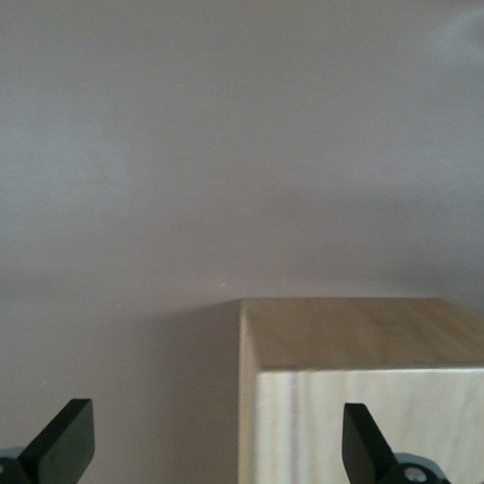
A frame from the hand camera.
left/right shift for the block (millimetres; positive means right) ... 185
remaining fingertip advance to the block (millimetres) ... 172
